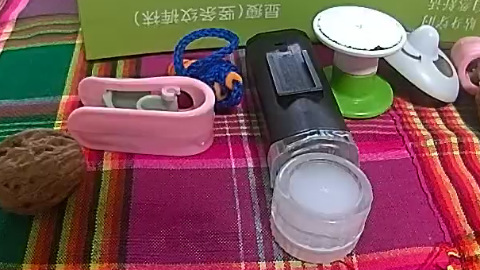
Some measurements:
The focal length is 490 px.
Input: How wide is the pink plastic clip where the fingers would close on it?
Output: The pink plastic clip is approximately 0.026 m in width.
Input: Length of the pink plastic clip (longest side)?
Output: The real-world length of the pink plastic clip comes to approximately 0.047 m.
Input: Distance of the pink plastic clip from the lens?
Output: The depth of the pink plastic clip is 0.150 m.
